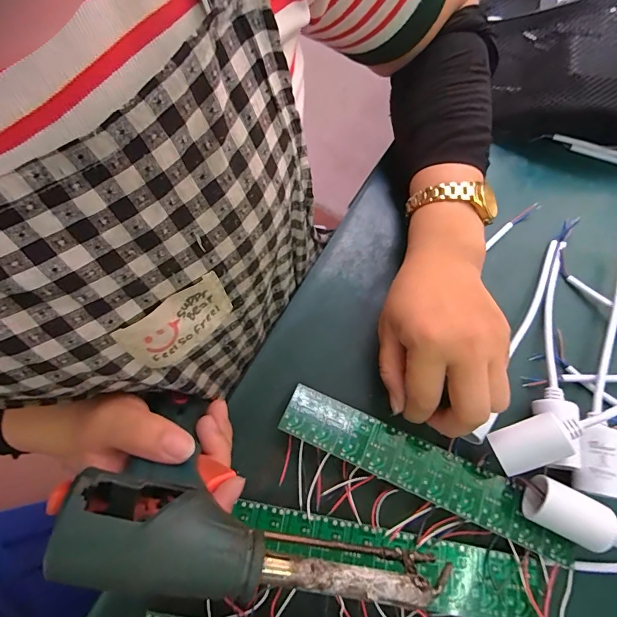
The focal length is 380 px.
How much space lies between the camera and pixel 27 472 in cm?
117.5

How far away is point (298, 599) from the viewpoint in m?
0.233

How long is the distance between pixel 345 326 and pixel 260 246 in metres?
0.118

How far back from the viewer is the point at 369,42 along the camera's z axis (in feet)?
0.939

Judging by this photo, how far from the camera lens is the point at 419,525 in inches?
9.86

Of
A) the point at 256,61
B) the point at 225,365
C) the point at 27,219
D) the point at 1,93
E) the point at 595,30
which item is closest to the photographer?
the point at 1,93

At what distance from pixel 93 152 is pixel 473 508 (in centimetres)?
28.7

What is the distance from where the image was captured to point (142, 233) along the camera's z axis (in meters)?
0.174

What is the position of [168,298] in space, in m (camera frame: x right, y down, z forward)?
(-0.071, -0.005, 0.195)

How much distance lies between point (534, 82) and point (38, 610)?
106.1 cm

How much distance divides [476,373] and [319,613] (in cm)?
17.3

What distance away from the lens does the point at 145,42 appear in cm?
14.9

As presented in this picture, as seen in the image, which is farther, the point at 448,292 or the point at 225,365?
the point at 225,365

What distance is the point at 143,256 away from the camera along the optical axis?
181mm

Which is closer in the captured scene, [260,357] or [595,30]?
[260,357]

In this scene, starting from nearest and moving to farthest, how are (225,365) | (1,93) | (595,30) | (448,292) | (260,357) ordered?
(1,93) → (448,292) → (225,365) → (260,357) → (595,30)

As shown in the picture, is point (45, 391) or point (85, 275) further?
point (45, 391)

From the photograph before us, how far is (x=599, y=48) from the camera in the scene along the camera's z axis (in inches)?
13.02

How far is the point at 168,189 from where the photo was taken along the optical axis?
0.171 metres

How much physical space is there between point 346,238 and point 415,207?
67 millimetres

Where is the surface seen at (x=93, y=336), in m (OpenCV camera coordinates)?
(-0.103, 0.013, 0.184)

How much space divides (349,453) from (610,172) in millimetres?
360

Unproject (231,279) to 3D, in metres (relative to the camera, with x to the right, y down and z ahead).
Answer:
(-0.043, -0.016, 0.214)
